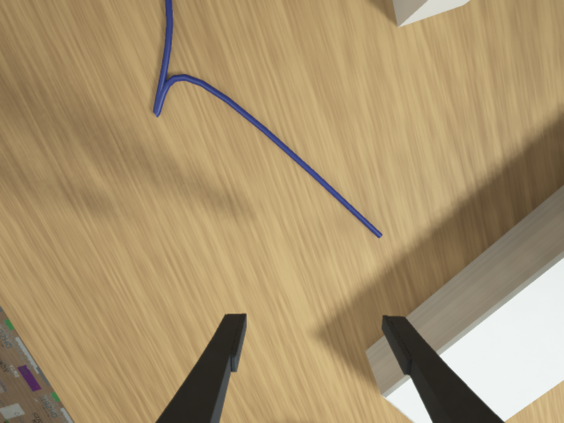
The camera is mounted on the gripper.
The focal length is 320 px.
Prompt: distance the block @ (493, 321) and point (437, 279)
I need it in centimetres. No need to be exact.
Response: Roughly 4 centimetres.

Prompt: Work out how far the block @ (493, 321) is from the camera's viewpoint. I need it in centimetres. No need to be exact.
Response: 14 centimetres or so.

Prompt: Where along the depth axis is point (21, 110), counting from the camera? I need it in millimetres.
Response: 152 millimetres.

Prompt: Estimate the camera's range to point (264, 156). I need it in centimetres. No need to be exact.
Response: Maybe 16 centimetres.

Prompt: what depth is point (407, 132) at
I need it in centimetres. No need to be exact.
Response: Roughly 15 centimetres.

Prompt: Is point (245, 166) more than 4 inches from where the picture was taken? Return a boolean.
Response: true

